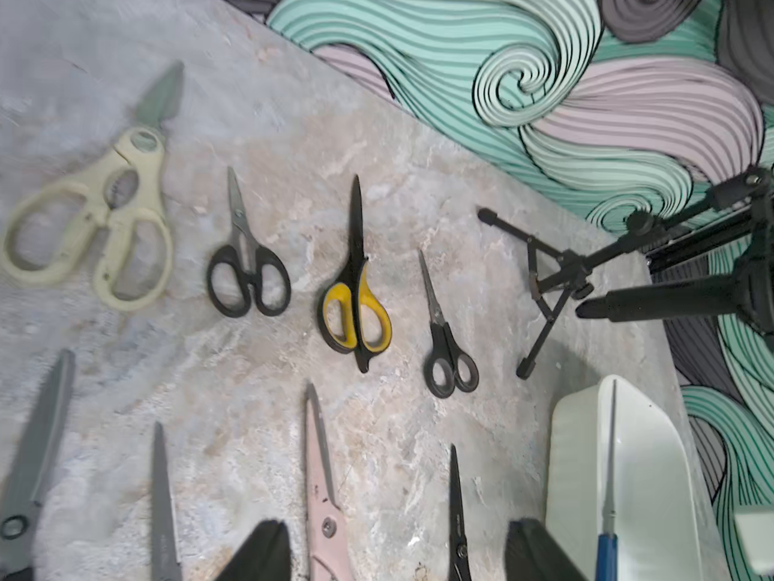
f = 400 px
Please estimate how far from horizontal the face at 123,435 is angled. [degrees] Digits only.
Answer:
0
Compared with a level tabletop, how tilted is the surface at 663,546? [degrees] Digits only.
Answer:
81
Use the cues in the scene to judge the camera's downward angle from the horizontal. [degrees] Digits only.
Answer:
49
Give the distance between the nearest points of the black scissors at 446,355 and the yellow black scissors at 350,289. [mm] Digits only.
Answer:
49
